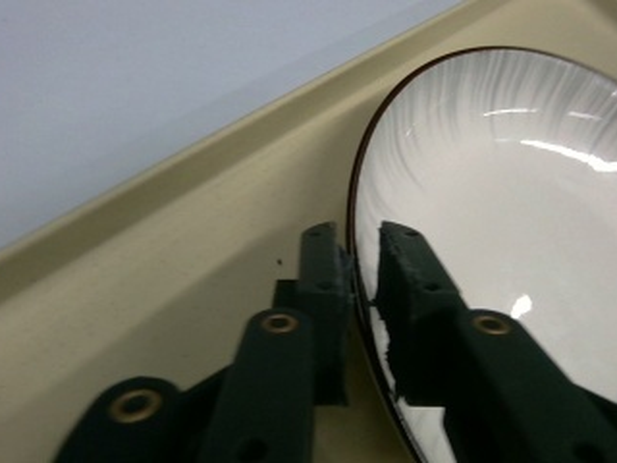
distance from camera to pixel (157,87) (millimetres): 154
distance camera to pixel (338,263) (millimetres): 88
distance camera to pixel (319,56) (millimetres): 183
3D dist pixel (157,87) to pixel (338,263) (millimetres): 108
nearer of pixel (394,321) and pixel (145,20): pixel (394,321)
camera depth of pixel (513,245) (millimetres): 156
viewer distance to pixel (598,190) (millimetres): 176
